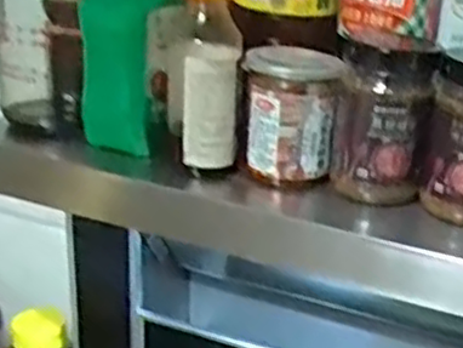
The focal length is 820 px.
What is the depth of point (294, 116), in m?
0.542
